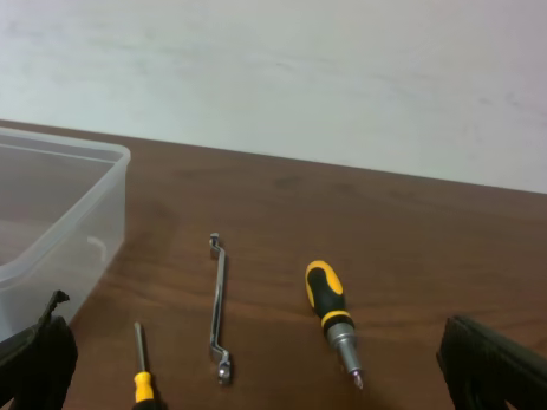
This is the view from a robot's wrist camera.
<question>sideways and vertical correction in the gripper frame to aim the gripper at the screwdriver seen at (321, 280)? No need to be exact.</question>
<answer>right: 58 mm / down: 125 mm</answer>
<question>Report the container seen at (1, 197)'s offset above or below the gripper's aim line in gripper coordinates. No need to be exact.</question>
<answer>down: 75 mm</answer>
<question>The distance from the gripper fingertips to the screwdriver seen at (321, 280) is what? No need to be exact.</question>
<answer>248 mm</answer>
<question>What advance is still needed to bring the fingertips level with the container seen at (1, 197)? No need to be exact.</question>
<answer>270 mm</answer>
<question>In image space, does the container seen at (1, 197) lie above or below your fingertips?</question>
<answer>above</answer>
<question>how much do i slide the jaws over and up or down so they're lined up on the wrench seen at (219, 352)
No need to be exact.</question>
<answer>left: 27 mm / down: 146 mm</answer>
